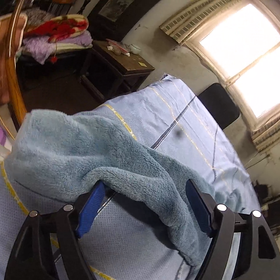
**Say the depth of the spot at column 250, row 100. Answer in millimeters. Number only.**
927

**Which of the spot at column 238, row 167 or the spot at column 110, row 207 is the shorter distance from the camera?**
spot at column 110, row 207

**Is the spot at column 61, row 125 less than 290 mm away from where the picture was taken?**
yes

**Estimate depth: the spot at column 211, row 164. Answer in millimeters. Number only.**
320

